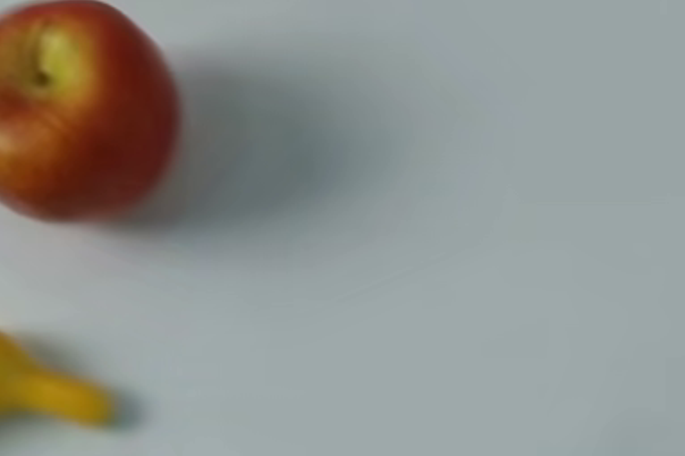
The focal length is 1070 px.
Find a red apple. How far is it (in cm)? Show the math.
Pixel: (63, 101)
Endpoints: (51, 0), (73, 219)
Apparent size = √((73 - 51)² + (219 - 0)²) = 220 px
Physical size ≈ 8.1 cm
Distance = focal length × physical size / apparent size = 1070 × 8.1 / 220 = 39.4 cm
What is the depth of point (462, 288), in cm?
39.7
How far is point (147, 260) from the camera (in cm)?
41.5
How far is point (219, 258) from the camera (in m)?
0.412
